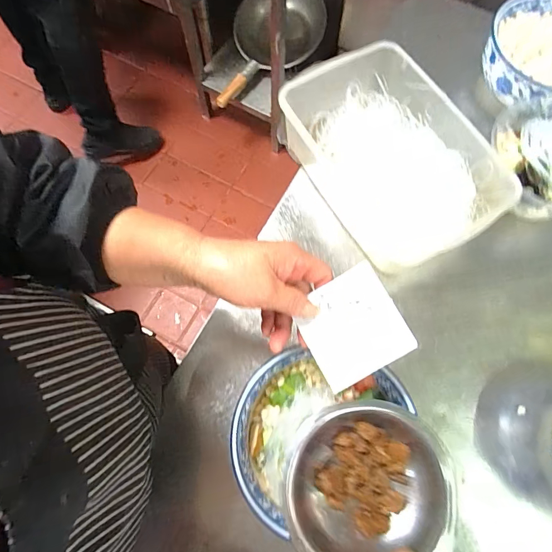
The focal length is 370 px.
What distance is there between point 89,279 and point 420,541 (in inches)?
12.58

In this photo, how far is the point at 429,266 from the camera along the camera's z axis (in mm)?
481

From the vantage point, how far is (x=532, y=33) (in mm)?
534

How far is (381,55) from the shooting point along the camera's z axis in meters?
0.498

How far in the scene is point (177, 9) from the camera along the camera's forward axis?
1.160m

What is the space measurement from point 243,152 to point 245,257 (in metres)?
1.234

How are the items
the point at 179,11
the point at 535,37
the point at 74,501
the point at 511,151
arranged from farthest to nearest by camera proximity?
the point at 179,11 → the point at 535,37 → the point at 511,151 → the point at 74,501

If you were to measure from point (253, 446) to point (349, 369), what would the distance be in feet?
0.437

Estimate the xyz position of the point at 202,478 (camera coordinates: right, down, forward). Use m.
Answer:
(-0.079, 0.220, 0.405)

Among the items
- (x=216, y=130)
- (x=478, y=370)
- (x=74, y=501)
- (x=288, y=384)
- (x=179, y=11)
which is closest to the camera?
(x=74, y=501)

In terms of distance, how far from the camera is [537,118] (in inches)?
18.91

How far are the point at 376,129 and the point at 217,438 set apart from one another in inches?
17.93

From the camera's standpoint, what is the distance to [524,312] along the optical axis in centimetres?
46.4

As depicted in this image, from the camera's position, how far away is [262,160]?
1.419m

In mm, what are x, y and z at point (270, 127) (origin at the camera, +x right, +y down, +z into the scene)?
(-17, -536, 1348)

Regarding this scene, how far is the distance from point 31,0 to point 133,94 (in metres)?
0.450

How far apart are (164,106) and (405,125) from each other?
1.214 metres

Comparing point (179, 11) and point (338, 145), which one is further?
point (179, 11)

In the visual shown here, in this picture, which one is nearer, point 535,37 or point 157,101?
point 535,37

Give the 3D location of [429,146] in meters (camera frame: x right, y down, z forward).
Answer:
(0.208, -0.176, 0.500)

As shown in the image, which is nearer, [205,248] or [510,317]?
[205,248]

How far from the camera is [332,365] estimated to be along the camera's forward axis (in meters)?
0.304

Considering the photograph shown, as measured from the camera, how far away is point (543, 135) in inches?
18.15
